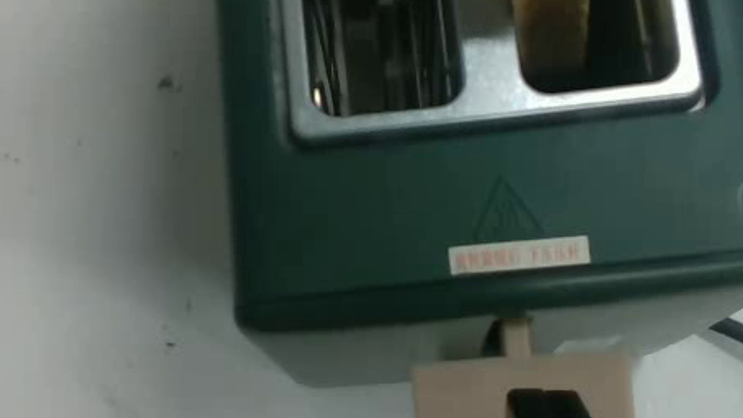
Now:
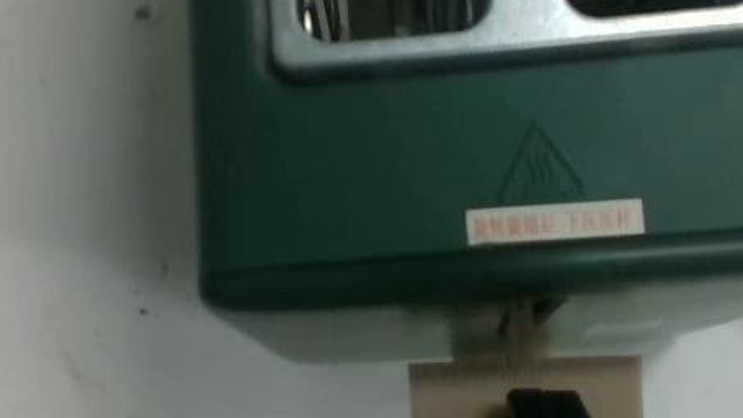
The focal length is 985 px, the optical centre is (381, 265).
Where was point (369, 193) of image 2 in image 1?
[371, 236]
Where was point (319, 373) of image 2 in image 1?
[327, 396]
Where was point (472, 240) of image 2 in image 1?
[454, 271]
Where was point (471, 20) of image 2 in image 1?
[449, 96]
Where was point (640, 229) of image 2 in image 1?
[587, 259]
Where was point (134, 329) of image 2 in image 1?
[162, 360]
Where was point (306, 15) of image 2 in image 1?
[315, 93]
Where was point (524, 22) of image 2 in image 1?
[491, 98]
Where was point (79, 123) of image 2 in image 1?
[110, 180]
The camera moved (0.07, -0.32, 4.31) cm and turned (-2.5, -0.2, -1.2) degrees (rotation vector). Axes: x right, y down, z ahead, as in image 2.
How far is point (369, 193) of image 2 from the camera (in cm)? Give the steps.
Same point in image 1: (371, 236)
Lens distortion: small
With the camera's turn undone = (371, 236) rotated by (2.5, 0.2, 1.2) degrees = (375, 193)
Shift in x = 375 - 369 = 6 px, too small to triangulate
Estimated depth ≈ 17.4 cm
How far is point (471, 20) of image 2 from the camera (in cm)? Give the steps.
Same point in image 1: (449, 96)
Lens distortion: small
With the camera's turn undone = (449, 96) rotated by (2.5, 0.2, 1.2) degrees = (457, 53)
Shift in y = 53 - 20 = 33 px
Pixels from centre = 53 - 265 = -212 px
Depth = (focal length × move down - pixels from centre × move ahead) / shift = (985 × (-0.32) - (-212) × 4.31) / 33 = (-315.2 - (-913.72)) / 33 = 598.52 / 33 = 18.1 cm
